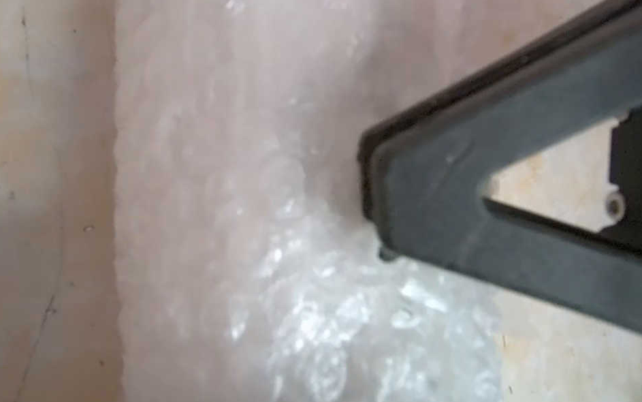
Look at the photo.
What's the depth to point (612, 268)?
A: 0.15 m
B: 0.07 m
B: 0.07 m
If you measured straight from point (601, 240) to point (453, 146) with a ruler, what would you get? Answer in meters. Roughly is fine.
0.03 m
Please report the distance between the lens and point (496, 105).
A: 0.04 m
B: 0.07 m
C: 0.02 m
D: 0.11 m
B: 0.07 m
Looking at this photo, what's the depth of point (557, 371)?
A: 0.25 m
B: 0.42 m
A: 0.25 m
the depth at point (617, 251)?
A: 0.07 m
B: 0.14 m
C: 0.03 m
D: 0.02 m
A: 0.07 m
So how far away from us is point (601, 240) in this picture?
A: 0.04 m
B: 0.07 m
B: 0.07 m
